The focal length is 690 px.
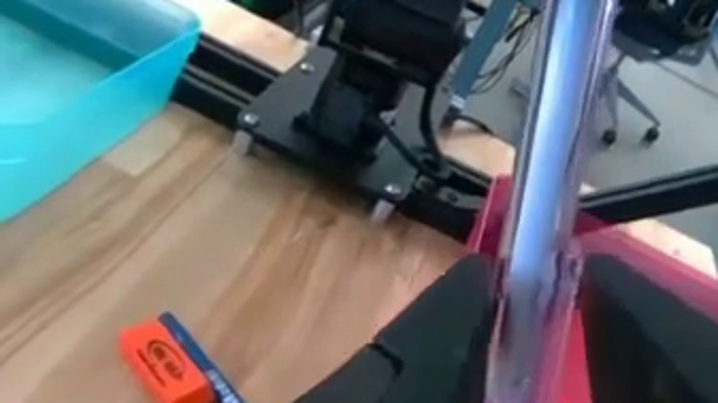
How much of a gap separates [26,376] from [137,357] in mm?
43

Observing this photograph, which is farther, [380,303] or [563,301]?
[380,303]

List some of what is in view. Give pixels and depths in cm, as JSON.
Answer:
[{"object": "orange eraser", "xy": [180, 372], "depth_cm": 34.4}, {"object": "purple pen", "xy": [557, 101], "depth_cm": 9.1}]

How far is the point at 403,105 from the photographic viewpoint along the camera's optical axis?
0.557 meters

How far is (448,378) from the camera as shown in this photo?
6.7 cm

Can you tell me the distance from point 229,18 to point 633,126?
9.259ft

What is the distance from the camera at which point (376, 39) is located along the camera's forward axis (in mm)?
443

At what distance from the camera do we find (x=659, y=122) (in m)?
3.225

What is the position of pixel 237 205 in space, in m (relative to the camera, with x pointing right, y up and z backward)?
(-0.075, -0.002, -0.462)

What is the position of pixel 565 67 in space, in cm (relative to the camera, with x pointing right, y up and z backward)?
(2.8, 1.8, -9.0)

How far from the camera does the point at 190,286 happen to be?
1.302 ft

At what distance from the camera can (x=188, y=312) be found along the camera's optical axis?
382 millimetres

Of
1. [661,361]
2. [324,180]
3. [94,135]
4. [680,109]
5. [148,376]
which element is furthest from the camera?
[680,109]

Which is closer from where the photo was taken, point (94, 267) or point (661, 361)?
point (661, 361)

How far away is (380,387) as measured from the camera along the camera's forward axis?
2.62 inches

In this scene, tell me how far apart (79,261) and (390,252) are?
0.187 metres

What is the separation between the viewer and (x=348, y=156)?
503 mm

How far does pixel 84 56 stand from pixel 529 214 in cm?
48.9
